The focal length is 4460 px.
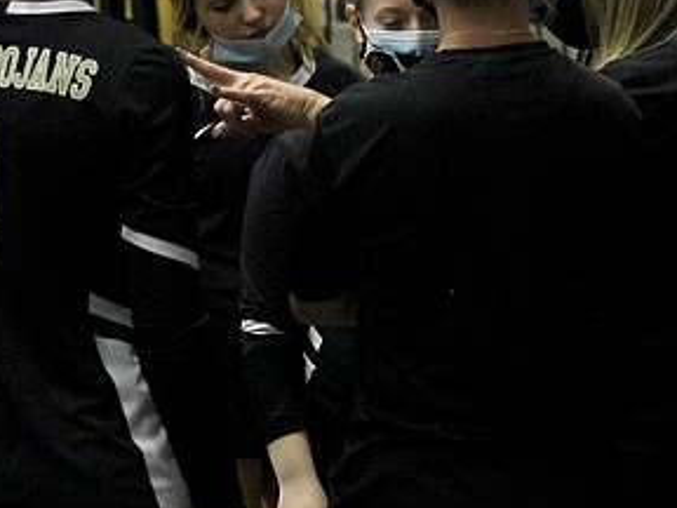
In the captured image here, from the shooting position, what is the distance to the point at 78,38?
435 cm

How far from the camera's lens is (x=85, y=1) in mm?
4536

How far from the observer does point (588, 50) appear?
17.5ft

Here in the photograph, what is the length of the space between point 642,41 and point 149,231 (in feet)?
2.71

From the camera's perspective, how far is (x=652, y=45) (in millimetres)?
4885

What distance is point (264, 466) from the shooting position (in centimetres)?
658

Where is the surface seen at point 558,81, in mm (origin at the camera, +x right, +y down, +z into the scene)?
(211, -166, 4284)

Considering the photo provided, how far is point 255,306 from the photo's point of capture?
4.84m

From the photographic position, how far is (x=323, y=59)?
6716 mm

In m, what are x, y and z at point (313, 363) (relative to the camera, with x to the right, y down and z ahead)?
(-0.03, 0.13, 5.39)

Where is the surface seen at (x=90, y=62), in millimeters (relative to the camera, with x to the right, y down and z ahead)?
(-240, -185, 4306)

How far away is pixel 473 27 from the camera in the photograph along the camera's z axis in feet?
14.1

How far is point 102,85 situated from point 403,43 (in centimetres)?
72

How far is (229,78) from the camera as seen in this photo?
4756 mm
